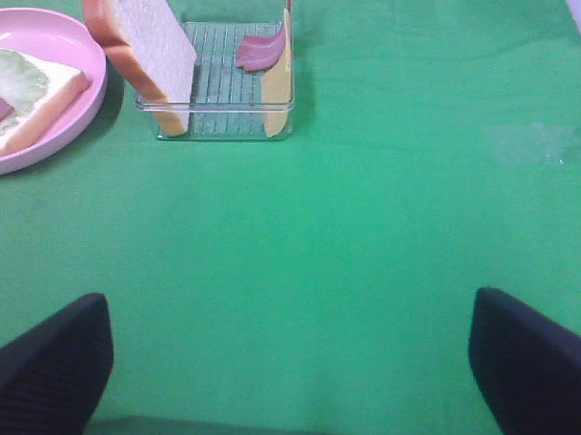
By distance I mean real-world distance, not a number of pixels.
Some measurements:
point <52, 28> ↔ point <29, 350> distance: 48.0 centimeters.
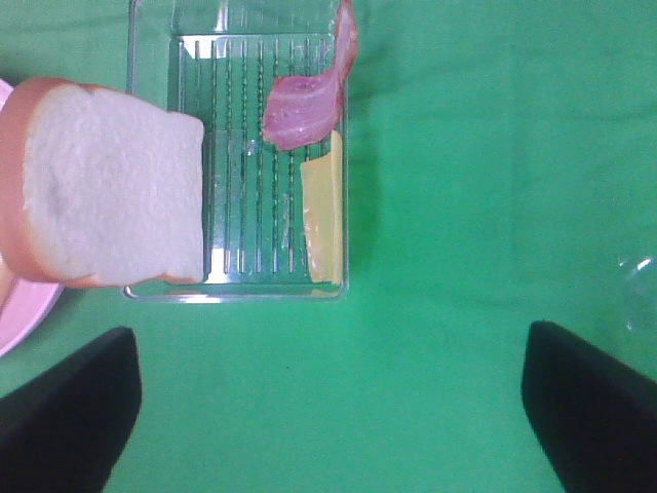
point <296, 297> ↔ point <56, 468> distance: 25.0 centimeters.
